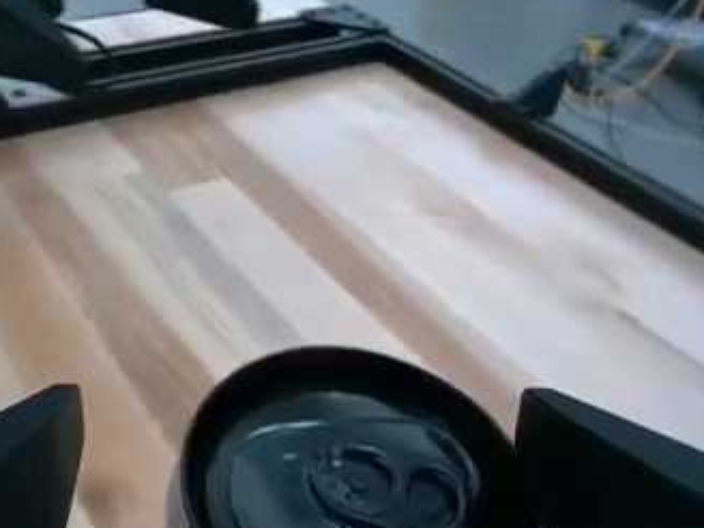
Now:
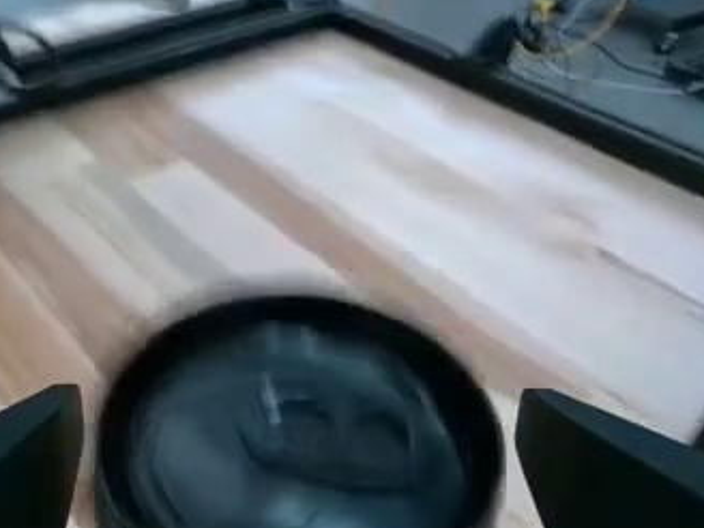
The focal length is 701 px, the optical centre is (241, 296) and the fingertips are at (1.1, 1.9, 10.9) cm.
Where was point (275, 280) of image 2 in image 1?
[303, 307]
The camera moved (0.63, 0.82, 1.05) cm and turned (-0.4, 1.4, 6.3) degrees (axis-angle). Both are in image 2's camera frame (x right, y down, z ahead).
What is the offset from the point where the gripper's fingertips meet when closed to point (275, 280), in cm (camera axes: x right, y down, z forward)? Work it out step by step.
Same point in image 1: (303, 307)
Lens distortion: small, but the shift is too small to rely on once the turn is undone
Depth by eye: about 35.4 cm
Right of the camera = (x - centre x) * depth / focal length = (275 - 241) * 35.4 / 701 = 1.7 cm
Down from the camera = (y - centre y) * depth / focal length = (280 - 296) * 35.4 / 701 = -0.8 cm
Offset = (right, down, depth) - fingertips = (1.7, -0.8, 35.4) - (1.1, 1.9, 10.9) = (0.6, -2.7, 24.5) cm
Between the fingers? no
